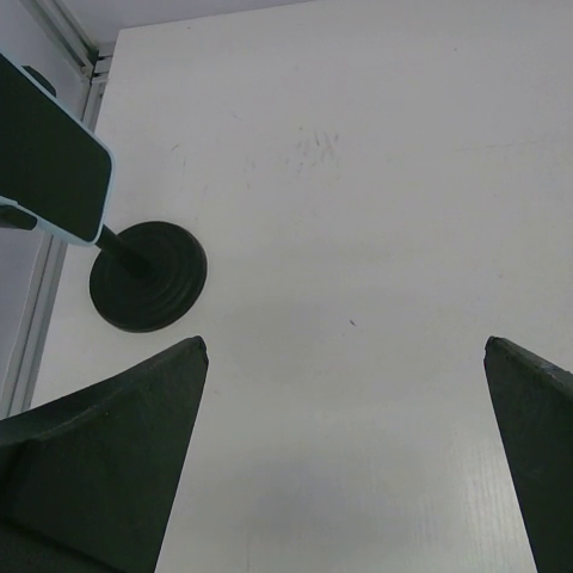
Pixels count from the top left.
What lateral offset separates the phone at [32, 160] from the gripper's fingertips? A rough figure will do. 18 cm to the left
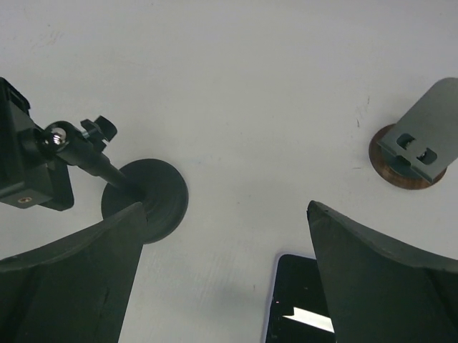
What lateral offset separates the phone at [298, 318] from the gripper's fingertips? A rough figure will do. 7 cm to the right
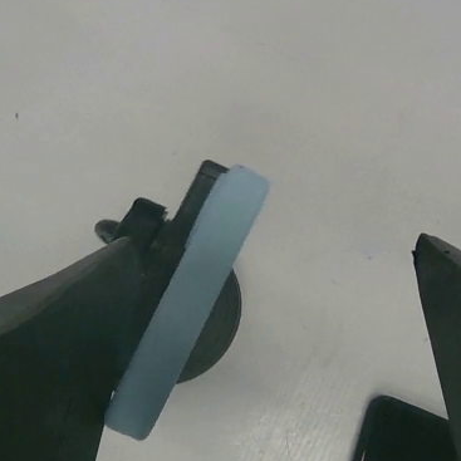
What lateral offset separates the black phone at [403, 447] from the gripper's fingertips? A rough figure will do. 9 cm to the right
